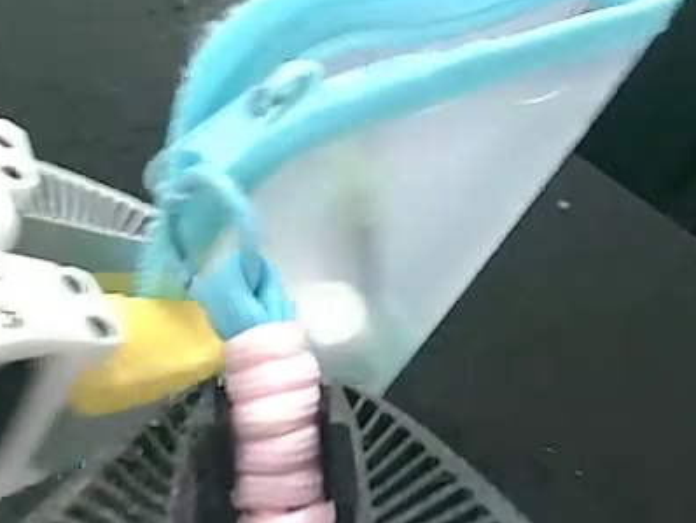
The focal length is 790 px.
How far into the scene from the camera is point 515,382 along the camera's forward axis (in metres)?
0.369

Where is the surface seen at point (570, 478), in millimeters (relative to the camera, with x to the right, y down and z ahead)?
(93, 91, 336)

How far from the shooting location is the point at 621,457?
0.351 m

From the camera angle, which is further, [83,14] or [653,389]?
[83,14]

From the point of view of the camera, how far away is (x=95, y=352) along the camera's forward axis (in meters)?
0.137

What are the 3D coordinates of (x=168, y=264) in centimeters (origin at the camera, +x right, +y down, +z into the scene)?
(-3.7, 0.1, 16.2)

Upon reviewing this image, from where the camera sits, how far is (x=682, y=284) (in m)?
0.447

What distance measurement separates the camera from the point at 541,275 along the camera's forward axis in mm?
426

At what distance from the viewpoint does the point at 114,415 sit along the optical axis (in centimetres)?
15.2

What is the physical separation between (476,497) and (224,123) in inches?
3.45

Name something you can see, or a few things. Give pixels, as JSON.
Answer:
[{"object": "zip-pull cord", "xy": [208, 249]}]

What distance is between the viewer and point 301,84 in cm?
14.9

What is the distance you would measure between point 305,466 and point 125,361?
0.045 m

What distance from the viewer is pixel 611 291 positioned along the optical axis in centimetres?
42.9

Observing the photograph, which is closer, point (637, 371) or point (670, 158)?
point (637, 371)

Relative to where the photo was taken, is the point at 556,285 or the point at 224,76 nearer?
the point at 224,76

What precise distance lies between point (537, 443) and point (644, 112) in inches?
18.63

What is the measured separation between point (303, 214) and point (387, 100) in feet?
0.099
